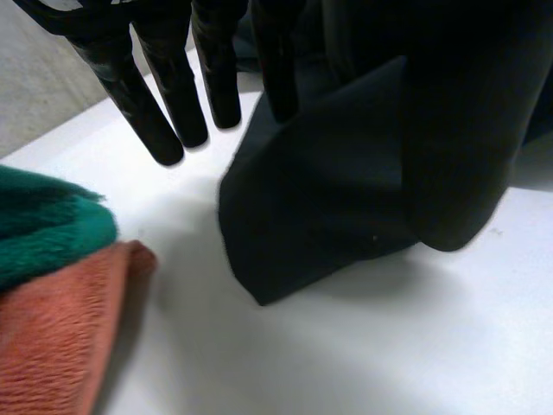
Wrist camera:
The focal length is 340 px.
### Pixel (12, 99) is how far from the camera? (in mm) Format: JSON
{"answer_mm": 485}

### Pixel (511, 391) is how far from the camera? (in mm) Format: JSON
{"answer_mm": 140}

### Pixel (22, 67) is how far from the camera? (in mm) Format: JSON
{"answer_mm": 485}

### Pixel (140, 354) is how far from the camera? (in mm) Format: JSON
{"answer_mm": 194}

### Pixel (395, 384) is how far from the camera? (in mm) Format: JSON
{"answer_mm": 152}

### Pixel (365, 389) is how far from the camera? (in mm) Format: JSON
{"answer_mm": 153}

